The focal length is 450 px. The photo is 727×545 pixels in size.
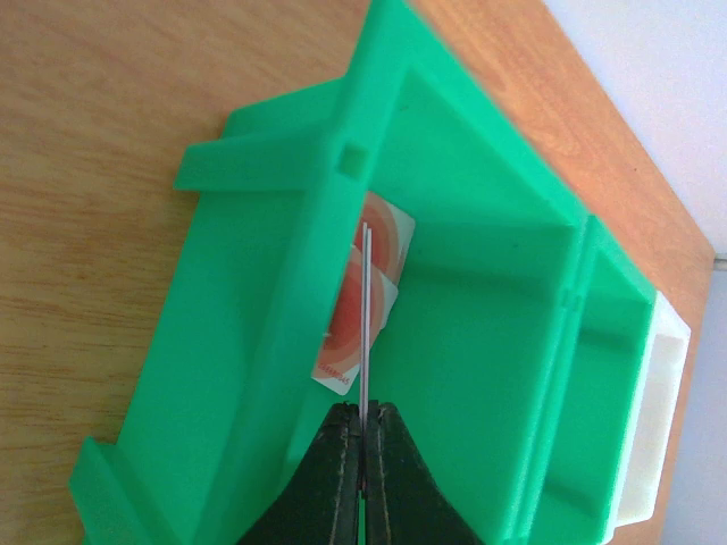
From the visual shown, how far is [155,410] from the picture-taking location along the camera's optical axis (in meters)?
0.120

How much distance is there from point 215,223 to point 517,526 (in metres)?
0.143

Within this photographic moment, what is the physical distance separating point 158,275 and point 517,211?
0.124 meters

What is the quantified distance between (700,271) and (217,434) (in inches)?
34.38

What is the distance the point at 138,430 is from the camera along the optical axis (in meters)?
0.125

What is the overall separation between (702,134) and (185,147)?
1.524ft

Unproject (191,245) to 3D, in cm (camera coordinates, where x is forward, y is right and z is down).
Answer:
(13.6, -5.2, -0.7)

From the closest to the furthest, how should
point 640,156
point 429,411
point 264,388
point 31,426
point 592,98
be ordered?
1. point 264,388
2. point 31,426
3. point 429,411
4. point 592,98
5. point 640,156

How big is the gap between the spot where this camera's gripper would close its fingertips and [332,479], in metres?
0.033

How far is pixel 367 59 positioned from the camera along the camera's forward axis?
0.087 metres

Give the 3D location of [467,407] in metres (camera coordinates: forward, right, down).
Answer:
(0.168, 0.041, 0.052)

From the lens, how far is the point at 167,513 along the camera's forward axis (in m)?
0.099

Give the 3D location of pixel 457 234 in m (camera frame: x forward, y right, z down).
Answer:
(0.194, 0.042, -0.015)

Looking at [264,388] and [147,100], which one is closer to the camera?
[264,388]

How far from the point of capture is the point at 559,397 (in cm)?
16.2

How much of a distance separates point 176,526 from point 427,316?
12.5 centimetres

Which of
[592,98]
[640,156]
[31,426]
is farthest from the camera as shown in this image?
[640,156]

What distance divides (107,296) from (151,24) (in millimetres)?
80

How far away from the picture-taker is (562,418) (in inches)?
10.00

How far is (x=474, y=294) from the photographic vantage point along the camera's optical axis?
0.180 meters

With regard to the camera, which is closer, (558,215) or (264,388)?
(264,388)

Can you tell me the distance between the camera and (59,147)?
117 millimetres

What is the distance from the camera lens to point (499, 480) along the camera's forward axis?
0.152 metres

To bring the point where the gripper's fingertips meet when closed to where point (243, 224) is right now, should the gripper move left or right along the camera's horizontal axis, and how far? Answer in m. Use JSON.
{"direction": "left", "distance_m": 0.030}

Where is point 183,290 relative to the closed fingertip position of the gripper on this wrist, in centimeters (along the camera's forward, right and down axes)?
(3.6, -5.3, -2.8)

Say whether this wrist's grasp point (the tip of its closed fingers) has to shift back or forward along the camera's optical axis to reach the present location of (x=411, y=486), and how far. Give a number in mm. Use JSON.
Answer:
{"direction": "back", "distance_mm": 35}

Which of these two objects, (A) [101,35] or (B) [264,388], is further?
(A) [101,35]
